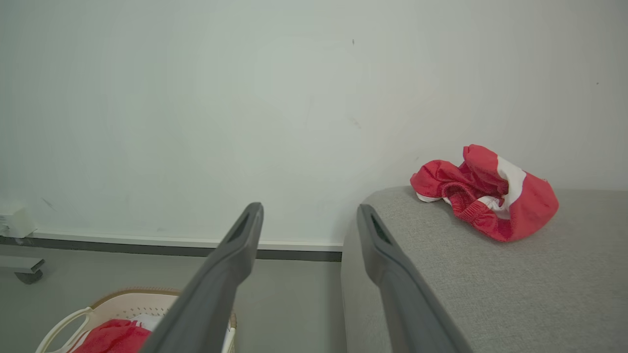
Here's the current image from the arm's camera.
Is the distance from the camera to the seat at pixel column 490, row 274 smaller than the distance from the camera to the clothing at pixel column 485, row 195? True or false? true
Is the distance from the camera to the surface at column 401, row 229 smaller than the distance from the camera to the surface at column 284, row 114? True or false? true
Is the distance from the camera to the surface at column 486, row 183 smaller than the distance from the camera to the surface at column 272, row 225? True or false? true
Is the distance from the camera to the surface at column 530, row 255 smaller than the distance from the camera to the surface at column 451, row 123? True or false? true
Checking: how far is the surface at column 503, row 296 from my camera right now (centimetres)? Looks like 23.3cm.
how far between the clothing at pixel column 485, row 195 and the surface at column 530, row 255
(in centimetres) Close to 9.2cm.
